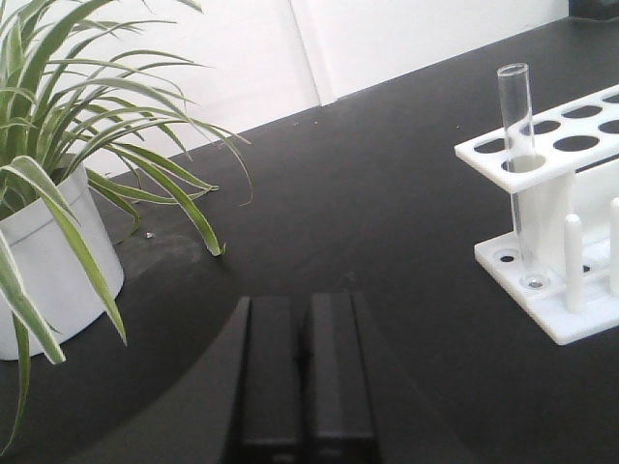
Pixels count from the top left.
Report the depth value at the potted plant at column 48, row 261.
40.3 cm
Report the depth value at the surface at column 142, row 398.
35.4 cm
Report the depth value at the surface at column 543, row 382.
27.1 cm
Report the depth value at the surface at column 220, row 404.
7.4 cm
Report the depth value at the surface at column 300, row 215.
51.6 cm
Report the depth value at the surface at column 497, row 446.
24.9 cm
